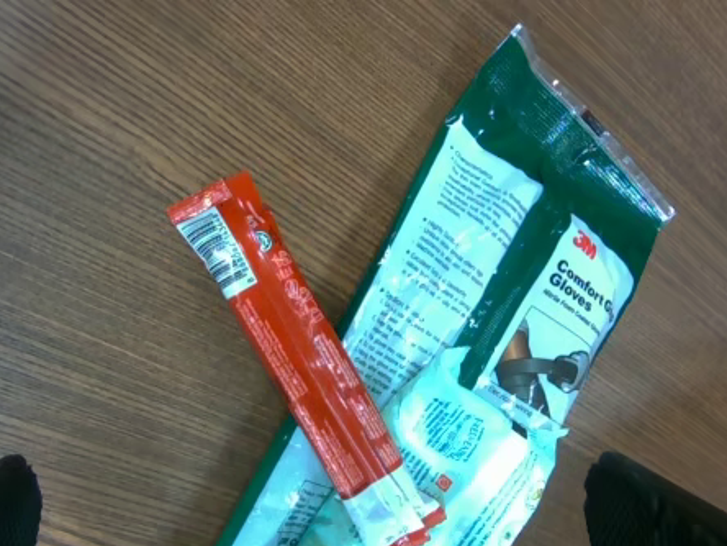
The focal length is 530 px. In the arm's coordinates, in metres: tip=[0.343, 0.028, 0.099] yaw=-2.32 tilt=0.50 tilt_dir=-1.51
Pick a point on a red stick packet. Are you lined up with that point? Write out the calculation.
Red stick packet: pixel (298, 354)
Where the gripper would land: (206, 357)
Error right in the image ≈ 0.028 m
Error up in the image ≈ 0.003 m
Image right, in the arm's axes = (cos(yaw), sin(yaw)) = (cos(-2.32), sin(-2.32)) = (-0.681, -0.732)
Image up, in the arm's axes = (-sin(yaw), cos(yaw)) = (0.732, -0.681)
Move = error right × image right + error up × image up = 0.028 × (-0.681, -0.732) + 0.003 × (0.732, -0.681) = (-0.017, -0.023) m
Target = tip + move = (0.343, 0.028) + (-0.017, -0.023) = (0.326, 0.005) m
Length of the move = √((-0.017)² + (-0.023)²) = 0.029 m
Lined up (within 0.02 m)? 0.029 ≥ 0.02, so no
